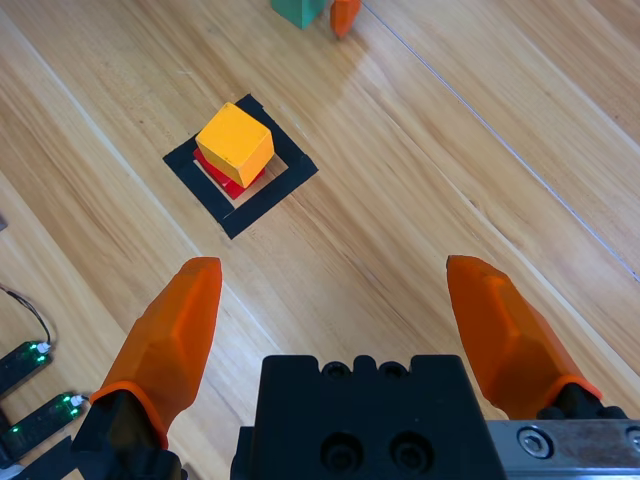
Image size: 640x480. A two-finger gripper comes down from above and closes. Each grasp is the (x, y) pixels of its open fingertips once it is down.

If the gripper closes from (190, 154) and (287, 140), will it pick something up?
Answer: Yes

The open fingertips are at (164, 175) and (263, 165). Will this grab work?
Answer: No

